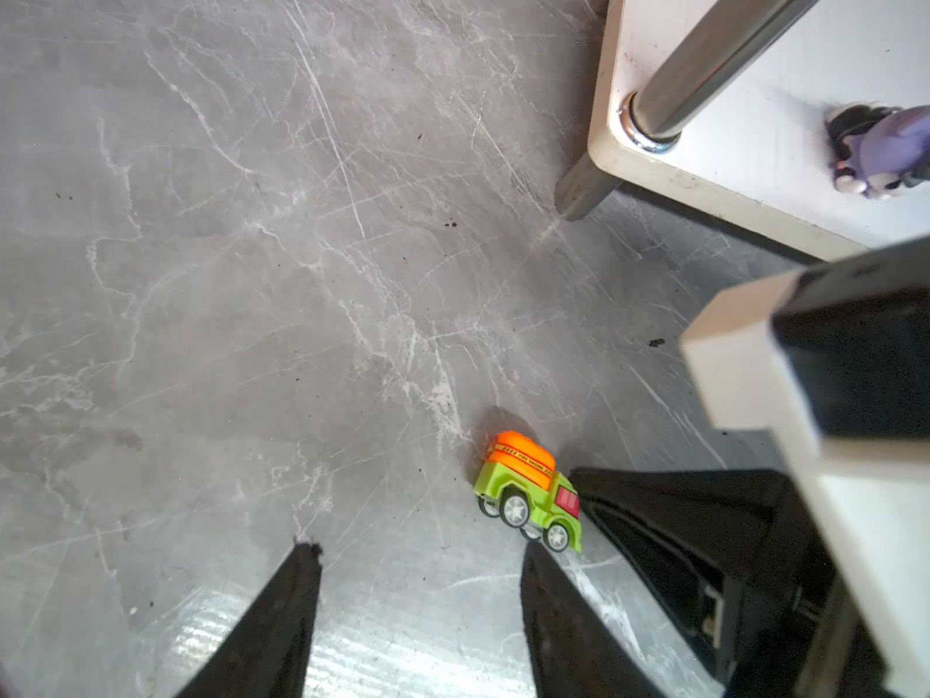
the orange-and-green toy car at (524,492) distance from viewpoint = 0.170 m
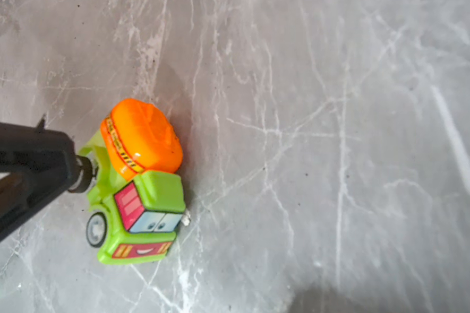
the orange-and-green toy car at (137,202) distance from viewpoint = 0.115 m
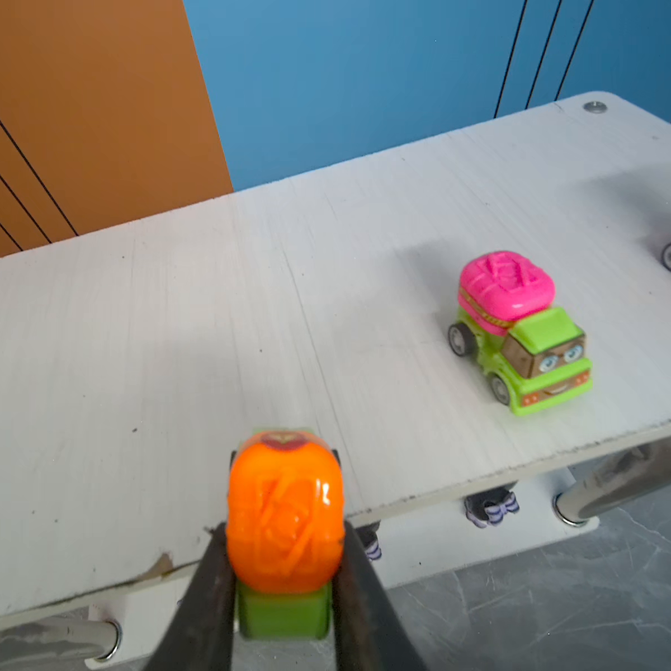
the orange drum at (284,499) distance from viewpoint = 0.073 m
